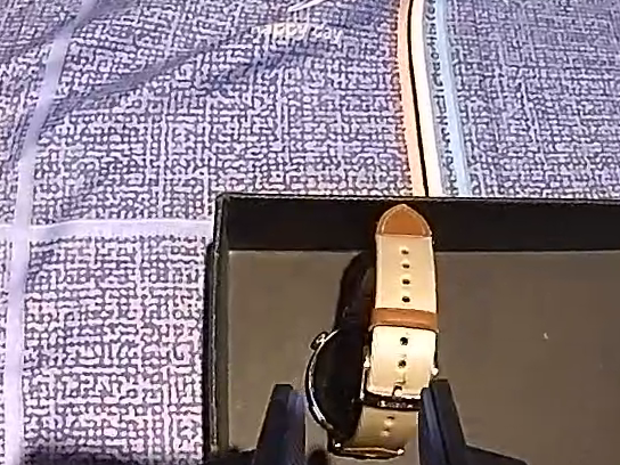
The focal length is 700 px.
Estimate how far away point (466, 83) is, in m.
0.29
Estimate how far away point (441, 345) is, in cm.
23.9
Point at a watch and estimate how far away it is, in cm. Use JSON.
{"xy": [381, 401], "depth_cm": 17.9}
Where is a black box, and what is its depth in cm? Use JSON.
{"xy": [609, 345], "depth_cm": 24.9}
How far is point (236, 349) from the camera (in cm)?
22.7
